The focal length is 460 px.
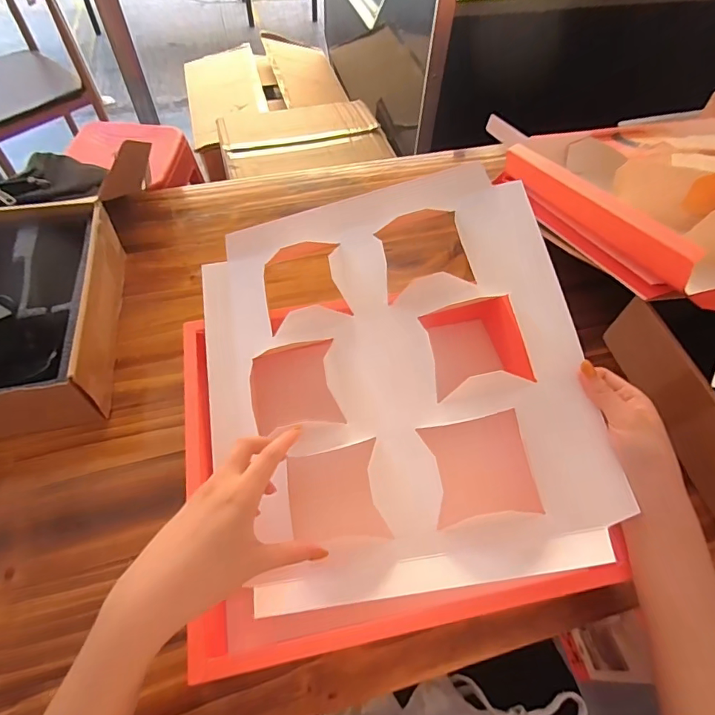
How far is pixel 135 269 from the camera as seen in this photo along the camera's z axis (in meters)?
0.616

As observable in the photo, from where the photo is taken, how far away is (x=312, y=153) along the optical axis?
4.456 feet

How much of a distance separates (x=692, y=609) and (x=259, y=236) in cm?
51.6

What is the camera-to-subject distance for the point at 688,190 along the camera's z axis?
0.508 m

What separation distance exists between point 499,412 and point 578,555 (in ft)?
0.401

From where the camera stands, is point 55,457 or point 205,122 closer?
point 55,457

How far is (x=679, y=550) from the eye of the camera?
33.6 cm

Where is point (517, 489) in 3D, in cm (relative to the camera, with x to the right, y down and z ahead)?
(13.1, 10.8, 37.3)

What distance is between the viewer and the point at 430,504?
379 mm

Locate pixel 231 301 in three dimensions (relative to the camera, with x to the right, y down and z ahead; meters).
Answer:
(-0.140, -0.062, 0.505)

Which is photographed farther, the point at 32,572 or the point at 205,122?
the point at 205,122

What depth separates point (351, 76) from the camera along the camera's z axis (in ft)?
6.245

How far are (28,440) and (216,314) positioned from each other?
241 mm

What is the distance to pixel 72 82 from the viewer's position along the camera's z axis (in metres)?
2.009

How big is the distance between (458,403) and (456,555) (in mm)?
125

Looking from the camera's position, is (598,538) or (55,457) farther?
(55,457)

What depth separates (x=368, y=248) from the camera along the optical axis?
45.3cm

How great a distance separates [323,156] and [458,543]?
1254 millimetres

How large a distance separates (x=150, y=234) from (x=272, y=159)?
77.6 cm

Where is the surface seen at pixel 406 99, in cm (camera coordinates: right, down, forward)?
(15.5, -82.5, 146.1)

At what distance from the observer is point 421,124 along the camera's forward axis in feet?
3.830

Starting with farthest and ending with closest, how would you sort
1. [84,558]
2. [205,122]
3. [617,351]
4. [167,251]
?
1. [205,122]
2. [167,251]
3. [617,351]
4. [84,558]

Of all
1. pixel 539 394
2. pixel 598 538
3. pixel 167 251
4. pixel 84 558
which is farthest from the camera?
pixel 167 251
